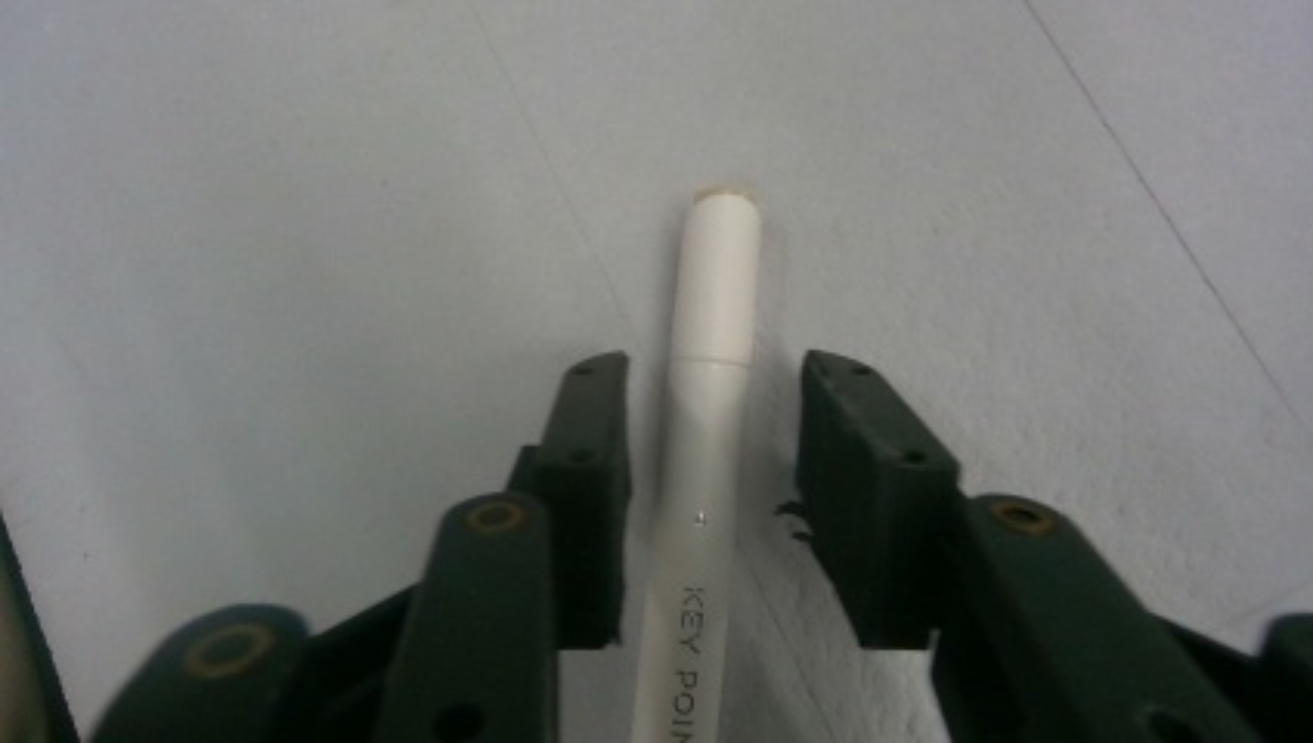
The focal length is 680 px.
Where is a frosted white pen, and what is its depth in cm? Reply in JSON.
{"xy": [682, 660], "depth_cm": 9.5}
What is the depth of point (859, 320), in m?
0.12
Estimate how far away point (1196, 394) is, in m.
0.11
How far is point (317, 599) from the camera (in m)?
0.11
